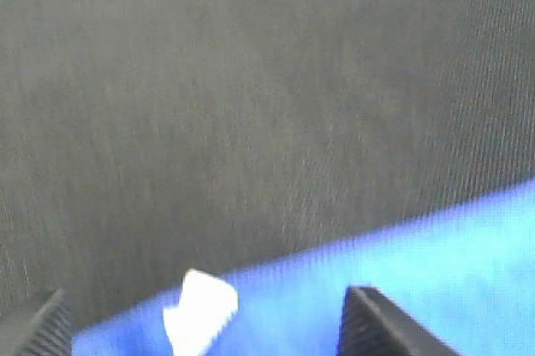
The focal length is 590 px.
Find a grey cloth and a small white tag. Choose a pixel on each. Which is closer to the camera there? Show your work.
Grey cloth: at (94, 105), depth ≈ 27.9 cm
Small white tag: at (194, 321), depth ≈ 20.3 cm
Compare the depths: 20.3 < 27.9
Closer: small white tag
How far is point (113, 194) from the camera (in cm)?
24.4
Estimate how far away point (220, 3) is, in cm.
32.0
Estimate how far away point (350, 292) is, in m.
0.115
